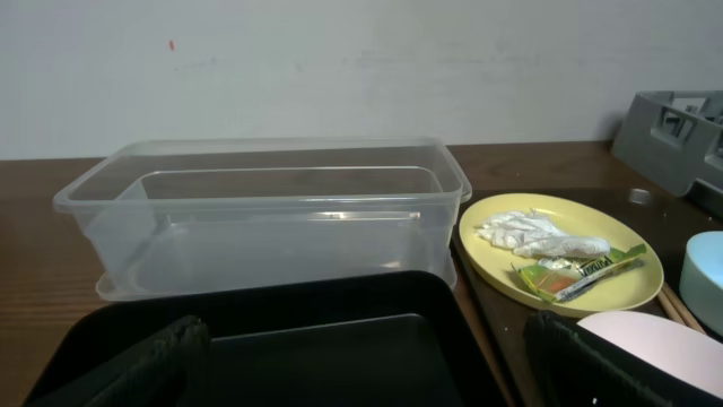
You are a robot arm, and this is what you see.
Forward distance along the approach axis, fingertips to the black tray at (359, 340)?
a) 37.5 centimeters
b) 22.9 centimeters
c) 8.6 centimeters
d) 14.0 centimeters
d
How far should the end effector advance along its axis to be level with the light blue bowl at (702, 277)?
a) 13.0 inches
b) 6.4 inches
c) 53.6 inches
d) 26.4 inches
b
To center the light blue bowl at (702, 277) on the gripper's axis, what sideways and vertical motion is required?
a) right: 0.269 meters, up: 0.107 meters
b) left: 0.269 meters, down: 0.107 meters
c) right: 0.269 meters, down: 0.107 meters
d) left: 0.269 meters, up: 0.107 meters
c
